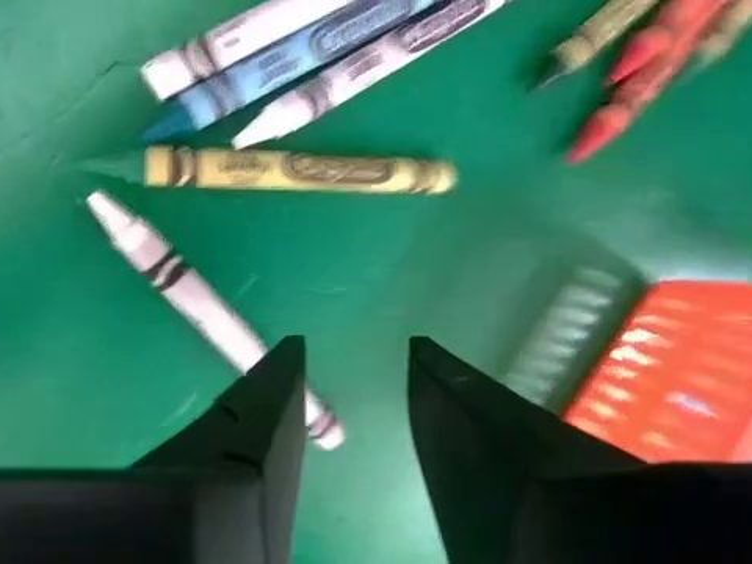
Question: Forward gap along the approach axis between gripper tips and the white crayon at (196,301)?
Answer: 0.021 m

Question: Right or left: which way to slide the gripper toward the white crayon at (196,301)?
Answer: left

